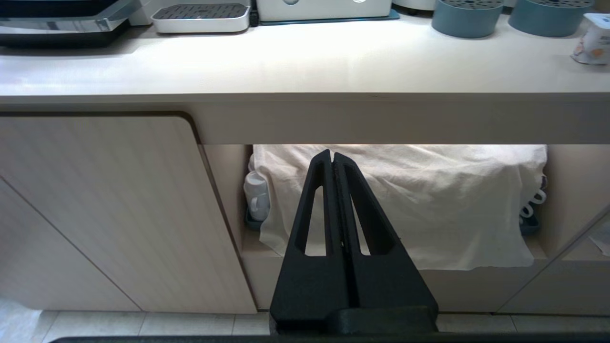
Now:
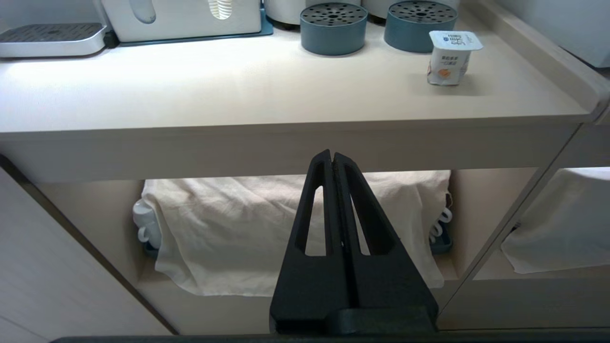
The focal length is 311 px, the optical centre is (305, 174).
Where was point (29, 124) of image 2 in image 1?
[227, 87]
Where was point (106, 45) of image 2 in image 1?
[250, 24]
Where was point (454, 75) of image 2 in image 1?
[606, 55]
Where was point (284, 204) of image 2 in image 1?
[388, 180]
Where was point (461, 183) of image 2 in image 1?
[558, 163]
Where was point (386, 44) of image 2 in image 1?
[516, 29]
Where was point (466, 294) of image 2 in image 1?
[549, 275]
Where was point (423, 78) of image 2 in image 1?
[568, 58]
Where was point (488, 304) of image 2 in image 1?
[566, 287]
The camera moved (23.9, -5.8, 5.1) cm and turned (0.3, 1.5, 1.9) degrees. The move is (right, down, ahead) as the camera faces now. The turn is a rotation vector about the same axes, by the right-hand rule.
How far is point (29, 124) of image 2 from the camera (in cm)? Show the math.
Match in image 1: (227, 87)
Lens distortion: small
With the camera's turn undone = (227, 87) rotated by (-0.3, -1.5, -1.9) degrees = (216, 91)
Disparity in x = 216 - 29 = 187 px
Pixels from centre = 216 - 305 = -89 px
Depth = (focal length · move right - pixels from centre · move ahead) / disparity = (311 · 23.9 - (-89) · 5.1) / 187 = (7432.9 - (-453.9)) / 187 = 7886.8 / 187 = 42.2 cm
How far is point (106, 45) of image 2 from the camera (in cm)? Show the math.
Match in image 1: (250, 24)
Lens distortion: small
With the camera's turn undone = (250, 24) rotated by (-0.3, -1.5, -1.9) degrees = (237, 27)
Disparity in x = 237 - 106 = 131 px
Pixels from centre = 237 - 305 = -68 px
Depth = (focal length · move right - pixels from centre · move ahead) / disparity = (311 · 23.9 - (-68) · 5.1) / 131 = (7432.9 - (-346.8)) / 131 = 7779.7 / 131 = 59.4 cm
